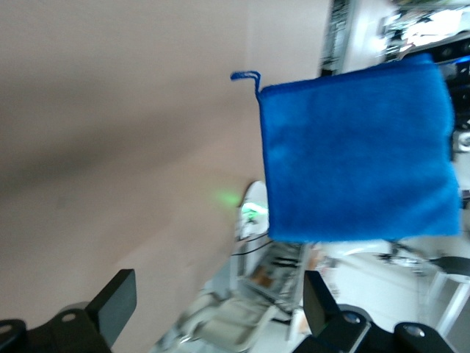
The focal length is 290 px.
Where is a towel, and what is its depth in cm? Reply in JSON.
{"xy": [356, 145], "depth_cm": 24.6}
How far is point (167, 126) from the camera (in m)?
0.592
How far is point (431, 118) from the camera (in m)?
0.235
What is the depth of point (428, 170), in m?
0.235
